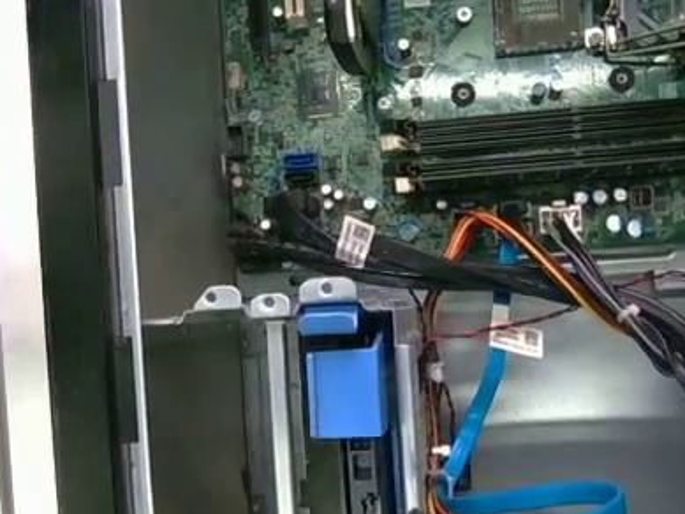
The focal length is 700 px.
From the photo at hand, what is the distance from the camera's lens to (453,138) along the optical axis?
0.337 metres

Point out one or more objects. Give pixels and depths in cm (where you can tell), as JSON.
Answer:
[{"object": "flat light-blue data cable", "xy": [522, 507]}, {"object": "blue bracket", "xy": [344, 386], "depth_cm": 20.7}]

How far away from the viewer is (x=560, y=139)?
328 millimetres

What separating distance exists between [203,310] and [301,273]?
0.494ft

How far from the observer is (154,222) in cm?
25.9

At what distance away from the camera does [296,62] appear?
363 mm

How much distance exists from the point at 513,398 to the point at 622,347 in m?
0.060

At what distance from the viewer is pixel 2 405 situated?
1.332 feet

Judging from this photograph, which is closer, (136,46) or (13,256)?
(136,46)

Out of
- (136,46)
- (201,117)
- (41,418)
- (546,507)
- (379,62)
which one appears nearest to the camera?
(546,507)

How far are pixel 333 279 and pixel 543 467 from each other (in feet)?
0.657

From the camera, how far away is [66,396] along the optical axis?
205 mm

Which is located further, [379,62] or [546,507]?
[379,62]

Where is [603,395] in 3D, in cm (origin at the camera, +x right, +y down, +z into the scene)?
(13.1, 6.9, 34.2)

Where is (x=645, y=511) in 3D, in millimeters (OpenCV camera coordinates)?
(152, 127, 334)

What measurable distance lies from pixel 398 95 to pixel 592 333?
6.04 inches

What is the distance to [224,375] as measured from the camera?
0.345 meters

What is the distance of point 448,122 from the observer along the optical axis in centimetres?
33.8
